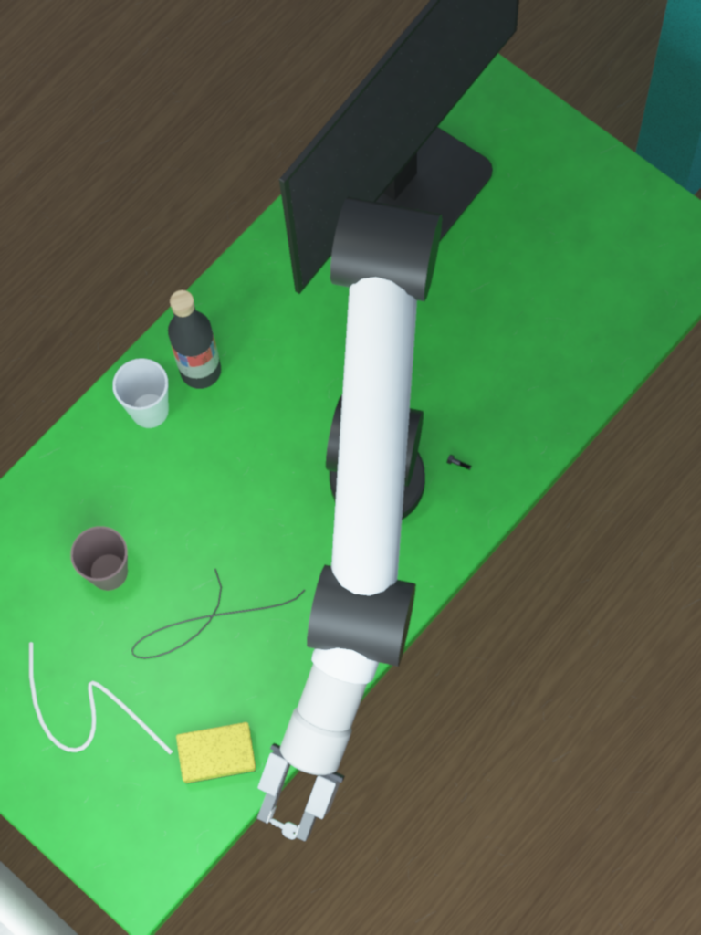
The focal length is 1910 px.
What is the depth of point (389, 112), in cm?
251.7
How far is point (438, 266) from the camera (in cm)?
276.5
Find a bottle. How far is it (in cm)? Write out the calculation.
Pixel: (193, 343)
Opposite edges: (171, 345), (213, 333)
Apparent size = √((213 − 171)² + (345 − 333)²) = 44 px
Physical size ≈ 5.8 cm
Depth = focal length × physical size / apparent size = 1910 × 5.8 / 44 = 251.8 cm
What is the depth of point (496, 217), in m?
2.789
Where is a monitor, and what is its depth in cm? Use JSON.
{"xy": [398, 131], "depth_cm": 259.3}
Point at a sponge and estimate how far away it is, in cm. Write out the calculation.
Pixel: (215, 752)
Opposite edges: (180, 759), (252, 746)
Apparent size = √((252 − 180)² + (759 − 746)²) = 73 px
Physical size ≈ 9.6 cm
Depth = focal length × physical size / apparent size = 1910 × 9.6 / 73 = 251.2 cm
